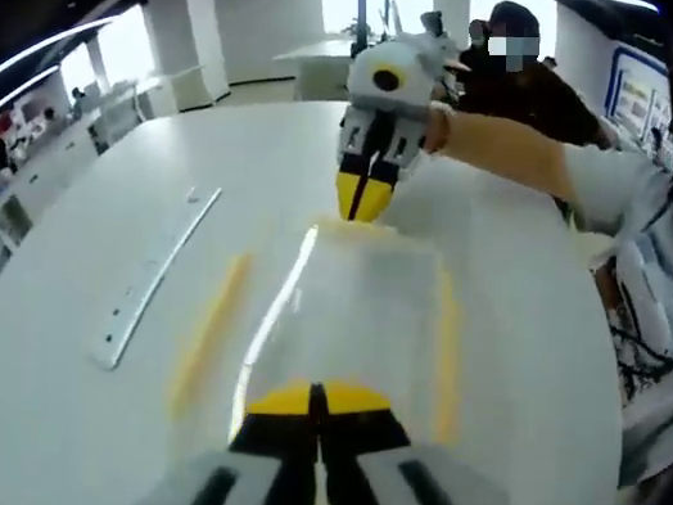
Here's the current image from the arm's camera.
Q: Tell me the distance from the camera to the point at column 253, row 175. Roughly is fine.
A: The picture puts the point at column 253, row 175 at a depth of 41cm.
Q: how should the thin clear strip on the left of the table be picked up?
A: gently, by its long edges
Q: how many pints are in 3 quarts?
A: 6 pints
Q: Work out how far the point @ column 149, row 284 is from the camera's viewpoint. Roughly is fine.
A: Looking through the camera, the point @ column 149, row 284 is about 26cm away.
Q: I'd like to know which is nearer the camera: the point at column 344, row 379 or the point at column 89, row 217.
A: Weighing the point at column 344, row 379 against the point at column 89, row 217 for camera distance, the nearer is the point at column 344, row 379.
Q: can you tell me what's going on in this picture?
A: two grippers with yellow tips are over a white table that has a clear, flat item with yellow edges and a thin clear strip on it, with a person in dark clothes in the background.
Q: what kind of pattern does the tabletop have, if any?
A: the tabletop looks plain and white, with no obvious pattern.
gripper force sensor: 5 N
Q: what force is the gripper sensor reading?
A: the gripper force sensor reads 5 N.
